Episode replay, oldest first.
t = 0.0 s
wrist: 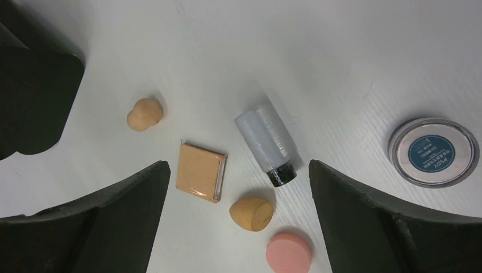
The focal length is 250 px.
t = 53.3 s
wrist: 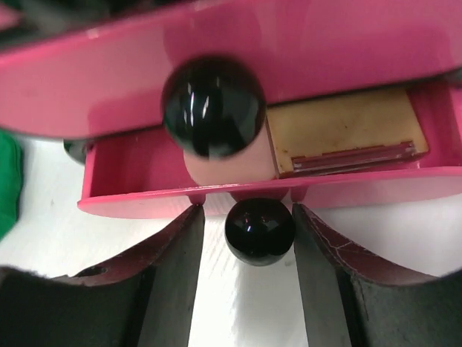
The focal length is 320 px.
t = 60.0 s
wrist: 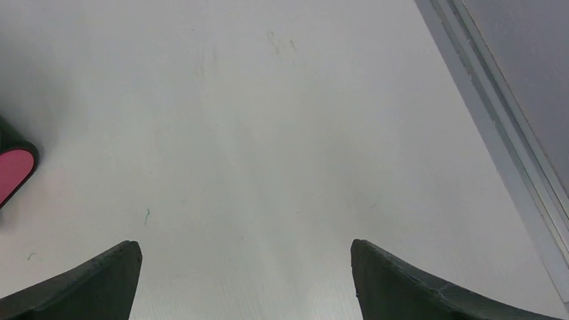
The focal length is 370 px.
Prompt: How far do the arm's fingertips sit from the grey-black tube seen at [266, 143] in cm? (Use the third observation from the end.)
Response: I estimate 12.4 centimeters.

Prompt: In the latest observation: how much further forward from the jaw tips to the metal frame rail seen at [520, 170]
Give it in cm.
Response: 18.9 centimeters from the fingertips.

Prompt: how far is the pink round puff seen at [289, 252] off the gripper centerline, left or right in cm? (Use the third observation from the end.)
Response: 6.2 centimeters right, approximately.

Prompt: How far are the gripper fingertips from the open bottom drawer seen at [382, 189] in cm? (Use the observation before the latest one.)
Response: Around 6.0 centimeters, I'd say.

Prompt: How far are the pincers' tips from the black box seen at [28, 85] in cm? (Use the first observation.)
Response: approx 35.8 centimeters

